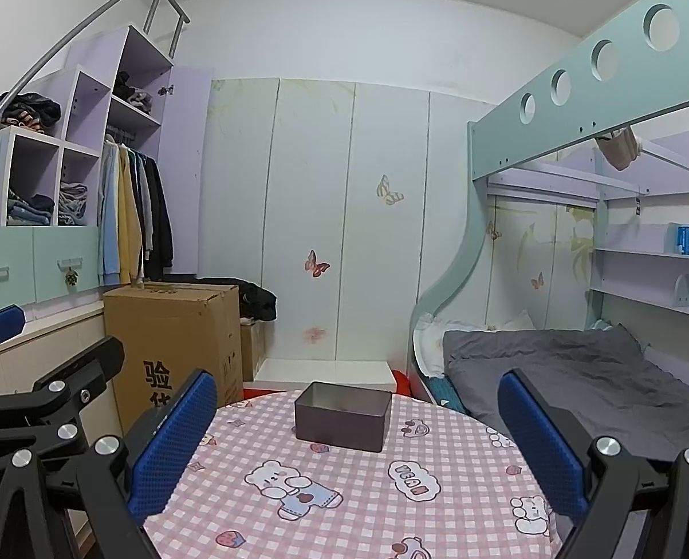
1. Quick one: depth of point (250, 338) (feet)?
5 feet.
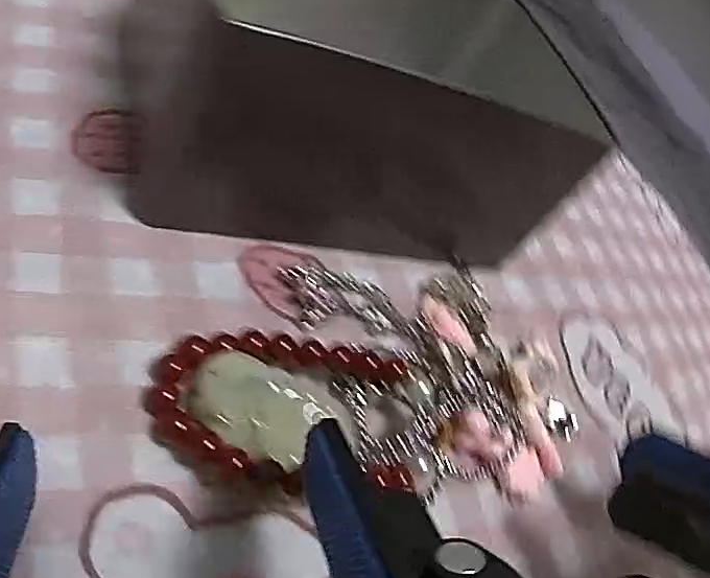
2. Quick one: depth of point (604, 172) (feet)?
1 foot.
